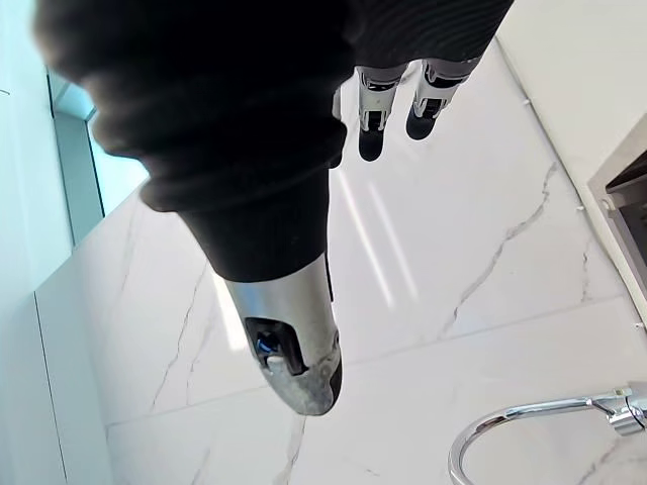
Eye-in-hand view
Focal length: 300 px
Estimate the distance from the camera to the spot at (352, 168). Report lengths in cm.
Answer:
72.3 centimeters
Which is farther away in this picture, the spot at (553, 149) or the spot at (214, 411)?
Answer:
The spot at (214, 411)
Report the depth value at the marble wall near (475, 232). Report lengths in cm.
Answer:
58.5 centimeters
So how far away from us is the spot at (516, 137) in this picture? Report lengths in cm.
Answer:
55.7 centimeters
